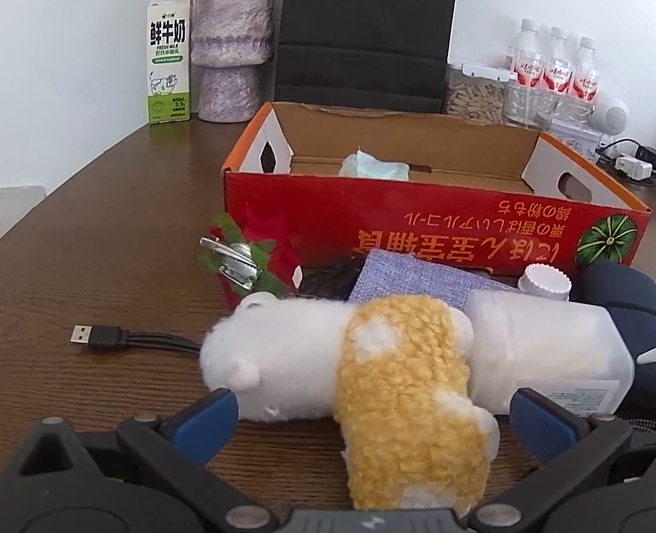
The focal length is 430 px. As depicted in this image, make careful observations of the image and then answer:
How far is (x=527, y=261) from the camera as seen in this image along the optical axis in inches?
11.85

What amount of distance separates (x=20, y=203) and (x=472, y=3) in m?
1.081

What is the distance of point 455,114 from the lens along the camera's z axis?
634 millimetres

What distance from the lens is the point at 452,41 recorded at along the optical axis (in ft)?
2.171

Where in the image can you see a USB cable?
(103,337)

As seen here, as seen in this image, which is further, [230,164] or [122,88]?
[122,88]

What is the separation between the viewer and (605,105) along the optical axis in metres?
0.637

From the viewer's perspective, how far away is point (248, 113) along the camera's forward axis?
2.166ft

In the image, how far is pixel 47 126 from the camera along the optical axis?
2.494ft

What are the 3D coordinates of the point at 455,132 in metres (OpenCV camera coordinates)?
(0.146, -0.159, 0.470)

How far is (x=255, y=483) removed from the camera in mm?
167

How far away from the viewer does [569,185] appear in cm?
41.0

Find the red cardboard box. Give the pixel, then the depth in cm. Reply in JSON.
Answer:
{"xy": [436, 229], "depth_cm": 28.4}

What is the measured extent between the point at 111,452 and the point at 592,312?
0.754ft

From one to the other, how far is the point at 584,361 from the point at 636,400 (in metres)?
0.055

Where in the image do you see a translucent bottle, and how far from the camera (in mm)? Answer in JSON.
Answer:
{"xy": [547, 356], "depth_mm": 179}

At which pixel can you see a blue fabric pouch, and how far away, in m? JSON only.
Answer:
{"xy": [407, 275], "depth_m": 0.265}

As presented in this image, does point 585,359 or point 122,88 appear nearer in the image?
point 585,359

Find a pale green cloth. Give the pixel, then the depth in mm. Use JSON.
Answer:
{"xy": [375, 166], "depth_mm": 332}

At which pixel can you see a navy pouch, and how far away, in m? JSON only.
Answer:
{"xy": [636, 298], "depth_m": 0.240}

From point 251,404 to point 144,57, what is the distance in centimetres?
76.2

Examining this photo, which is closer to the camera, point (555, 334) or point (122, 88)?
point (555, 334)

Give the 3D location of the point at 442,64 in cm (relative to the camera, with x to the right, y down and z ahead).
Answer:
(16.6, -30.9, 58.3)
